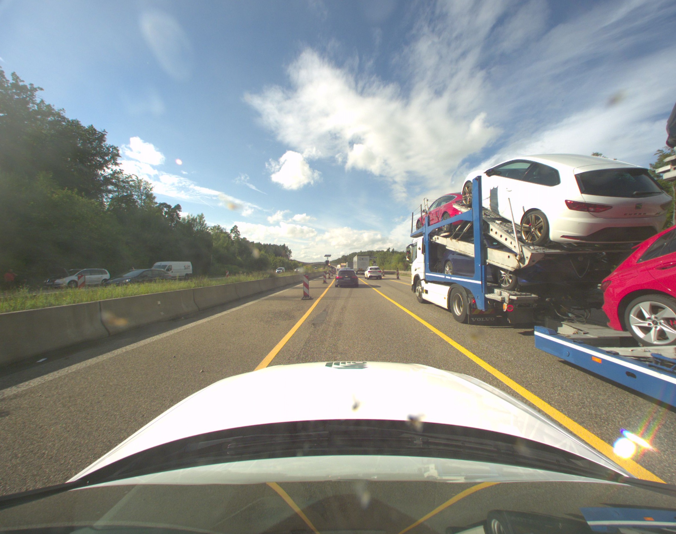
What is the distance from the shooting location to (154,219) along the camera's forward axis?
36.1 m

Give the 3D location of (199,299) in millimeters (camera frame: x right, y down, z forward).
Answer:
(-5497, 1302, 9691)

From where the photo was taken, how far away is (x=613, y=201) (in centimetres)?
359

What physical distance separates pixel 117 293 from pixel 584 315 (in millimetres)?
10408

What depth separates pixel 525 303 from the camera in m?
4.87

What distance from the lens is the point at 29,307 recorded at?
4770 millimetres

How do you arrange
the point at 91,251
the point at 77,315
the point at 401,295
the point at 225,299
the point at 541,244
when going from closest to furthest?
1. the point at 541,244
2. the point at 77,315
3. the point at 225,299
4. the point at 401,295
5. the point at 91,251

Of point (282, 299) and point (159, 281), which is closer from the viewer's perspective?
point (159, 281)

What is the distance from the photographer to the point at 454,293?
23.4 ft

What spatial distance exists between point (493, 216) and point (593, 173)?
1913mm

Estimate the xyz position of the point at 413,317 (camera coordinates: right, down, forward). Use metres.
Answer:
(2.11, 1.55, 7.57)

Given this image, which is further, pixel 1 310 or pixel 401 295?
pixel 401 295

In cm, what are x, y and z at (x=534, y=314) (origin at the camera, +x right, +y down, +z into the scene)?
(417, 106, 550)

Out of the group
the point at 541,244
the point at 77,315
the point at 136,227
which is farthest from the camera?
the point at 136,227

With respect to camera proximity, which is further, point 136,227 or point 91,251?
point 136,227

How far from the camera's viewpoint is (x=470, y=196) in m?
6.66

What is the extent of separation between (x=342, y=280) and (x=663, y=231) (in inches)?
639

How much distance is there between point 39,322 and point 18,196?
89.2 feet

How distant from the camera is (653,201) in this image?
3571 millimetres

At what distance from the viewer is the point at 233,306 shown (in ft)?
34.2

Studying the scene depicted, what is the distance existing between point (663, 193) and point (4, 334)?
1040 centimetres

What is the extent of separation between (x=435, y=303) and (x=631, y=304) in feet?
18.3

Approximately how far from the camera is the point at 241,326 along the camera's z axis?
6.85 meters
